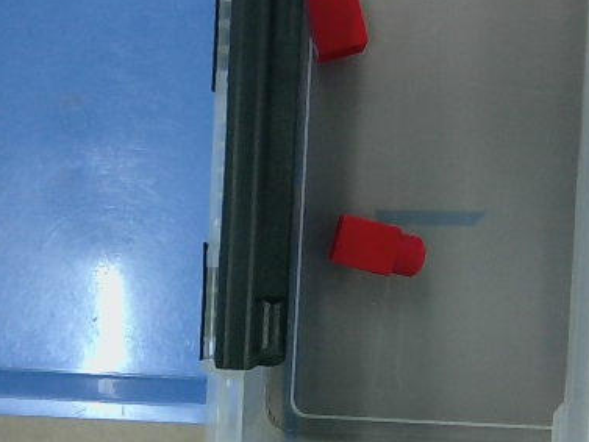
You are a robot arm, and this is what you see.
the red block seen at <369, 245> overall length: 60 millimeters.
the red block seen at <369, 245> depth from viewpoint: 451 millimeters.
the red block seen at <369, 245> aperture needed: 31 millimeters.
